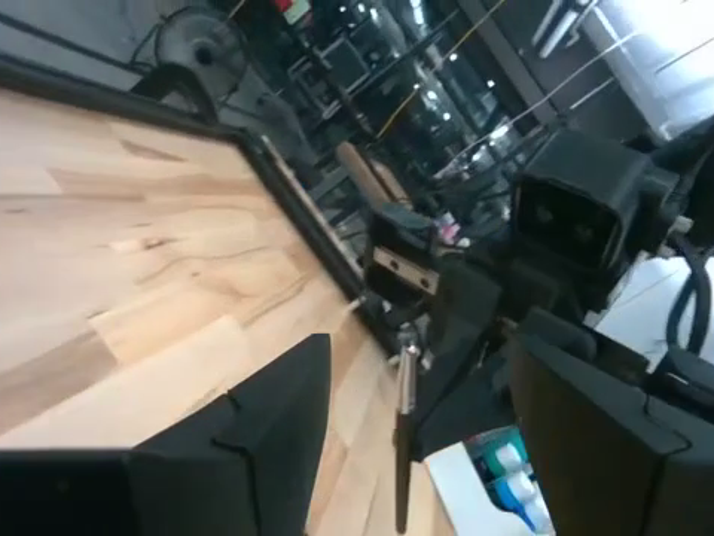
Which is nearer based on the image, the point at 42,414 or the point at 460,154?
the point at 42,414

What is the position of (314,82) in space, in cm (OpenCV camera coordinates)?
(-37.0, -164.9, 432.7)

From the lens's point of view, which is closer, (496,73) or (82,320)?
(82,320)

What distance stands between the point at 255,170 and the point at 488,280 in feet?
2.002

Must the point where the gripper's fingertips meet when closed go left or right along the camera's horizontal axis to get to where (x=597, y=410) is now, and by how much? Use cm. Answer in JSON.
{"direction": "right", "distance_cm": 1.9}

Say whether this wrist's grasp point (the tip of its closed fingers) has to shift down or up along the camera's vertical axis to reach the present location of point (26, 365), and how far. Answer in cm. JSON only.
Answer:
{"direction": "down", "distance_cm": 2.9}

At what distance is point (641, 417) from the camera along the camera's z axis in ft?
0.215

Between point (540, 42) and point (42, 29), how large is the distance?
3.459 meters

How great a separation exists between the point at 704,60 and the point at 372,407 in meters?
4.088

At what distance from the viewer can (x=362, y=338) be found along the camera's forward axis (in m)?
0.701

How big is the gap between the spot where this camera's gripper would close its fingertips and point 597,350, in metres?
0.124

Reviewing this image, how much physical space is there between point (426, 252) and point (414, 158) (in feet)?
13.730

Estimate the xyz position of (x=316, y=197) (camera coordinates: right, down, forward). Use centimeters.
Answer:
(-16.6, -29.2, 201.6)

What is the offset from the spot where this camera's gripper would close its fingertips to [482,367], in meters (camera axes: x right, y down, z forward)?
(0.034, 0.020, 0.082)

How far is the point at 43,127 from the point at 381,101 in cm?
411.1

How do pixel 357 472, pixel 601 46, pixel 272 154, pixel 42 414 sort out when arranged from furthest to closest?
1. pixel 601 46
2. pixel 272 154
3. pixel 357 472
4. pixel 42 414

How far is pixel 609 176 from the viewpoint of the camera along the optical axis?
7.16 inches

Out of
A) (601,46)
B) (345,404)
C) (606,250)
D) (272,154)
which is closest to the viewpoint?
(606,250)

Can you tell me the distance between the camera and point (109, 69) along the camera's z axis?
8.294ft

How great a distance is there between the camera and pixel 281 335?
504 mm

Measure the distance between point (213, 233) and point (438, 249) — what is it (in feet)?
1.085

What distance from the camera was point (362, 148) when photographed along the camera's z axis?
87.97 inches

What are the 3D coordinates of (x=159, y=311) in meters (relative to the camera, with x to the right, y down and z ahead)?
(-0.146, 0.033, 0.366)

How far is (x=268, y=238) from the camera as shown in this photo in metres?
0.635

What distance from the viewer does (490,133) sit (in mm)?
4226

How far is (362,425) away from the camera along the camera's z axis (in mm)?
529

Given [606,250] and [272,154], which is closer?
[606,250]
